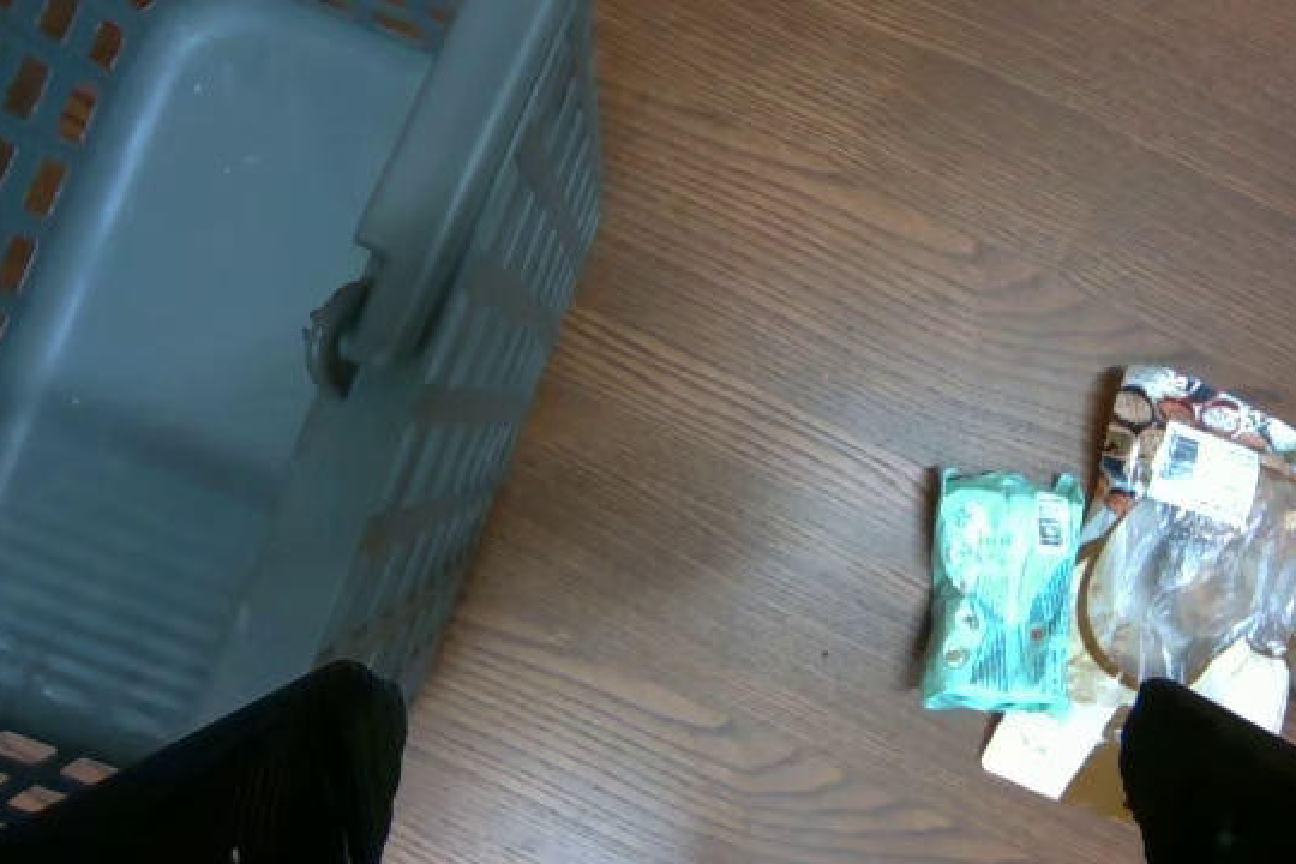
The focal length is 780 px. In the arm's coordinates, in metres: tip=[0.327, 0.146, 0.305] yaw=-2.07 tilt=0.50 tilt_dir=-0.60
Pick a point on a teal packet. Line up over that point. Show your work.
Teal packet: at (1004, 536)
Spot straight below the gripper: (716, 522)
Offset right in the image: about 0.143 m
Offset up in the image: about -0.004 m
Image right, in the arm's axes = (cos(yaw), sin(yaw)) = (cos(-2.07), sin(-2.07)) = (-0.479, -0.878)
Image up, in the arm's axes = (-sin(yaw), cos(yaw)) = (0.878, -0.479)
Move = offset right * image right + offset up * image up = 0.143 * (-0.479, -0.878) + (-0.004) * (0.878, -0.479) = (-0.072, -0.124) m
New position = tip + move = (0.327, 0.146) + (-0.072, -0.124) = (0.255, 0.022) m
Distance to move = sqrt((-0.072)^2 + (-0.124)^2) = 0.143 m
Lined up to begin with (within 0.02 m)? 0.143 >= 0.02, so no
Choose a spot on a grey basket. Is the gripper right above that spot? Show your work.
Grey basket: at (258, 152)
Spot straight below the gripper: (716, 522)
Offset right in the image: about -0.229 m
Offset up in the image: about 0.182 m
Image right, in the arm's axes = (cos(yaw), sin(yaw)) = (cos(-2.07), sin(-2.07)) = (-0.479, -0.878)
Image up, in the arm's axes = (-sin(yaw), cos(yaw)) = (0.878, -0.479)
Move = offset right * image right + offset up * image up = -0.229 * (-0.479, -0.878) + 0.182 * (0.878, -0.479) = (0.269, 0.114) m
New position = tip + move = (0.327, 0.146) + (0.269, 0.114) = (0.596, 0.260) m
Distance to move = sqrt(0.269^2 + 0.114^2) = 0.292 m
Lined up (within 0.02 m)? 0.292 >= 0.02, so no
